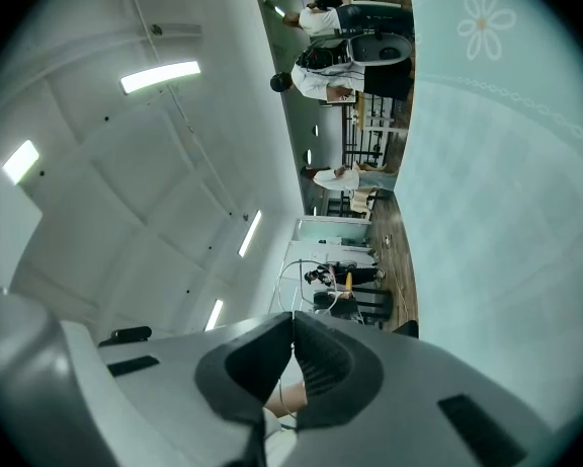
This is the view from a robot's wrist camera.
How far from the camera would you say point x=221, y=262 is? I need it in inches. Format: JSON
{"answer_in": 135.9}

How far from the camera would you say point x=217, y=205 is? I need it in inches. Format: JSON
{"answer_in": 133.0}

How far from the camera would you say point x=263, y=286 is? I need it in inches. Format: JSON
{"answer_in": 141.4}

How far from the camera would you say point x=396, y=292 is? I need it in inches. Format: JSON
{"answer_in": 74.5}

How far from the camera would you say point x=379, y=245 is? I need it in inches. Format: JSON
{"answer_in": 121.3}

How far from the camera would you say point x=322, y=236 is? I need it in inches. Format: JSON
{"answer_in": 176.3}

